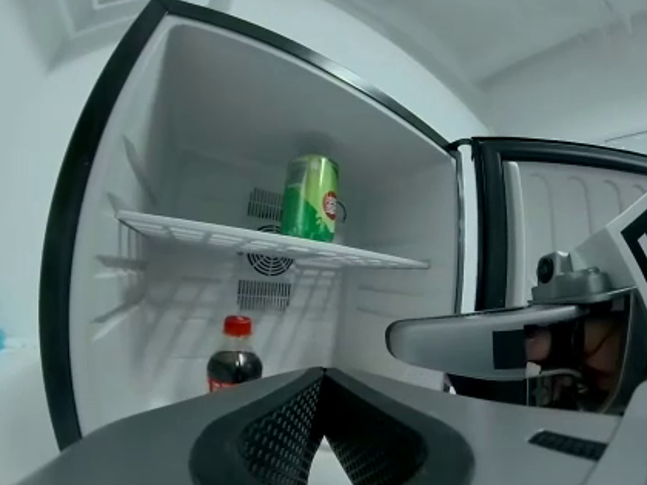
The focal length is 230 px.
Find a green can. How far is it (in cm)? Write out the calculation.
Position in the image: (311, 197)
Endpoints: (284, 195), (336, 199)
Size in pixels = sqrt((336 - 284)^2 + (199 - 195)^2) = 52 px
Physical size ≈ 5.9 cm
Distance from the camera = focal length * physical size / size in pixels = 230 * 5.9 / 52 = 26.1 cm
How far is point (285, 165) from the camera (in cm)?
34.9
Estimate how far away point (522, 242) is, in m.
0.23
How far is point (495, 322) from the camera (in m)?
0.10
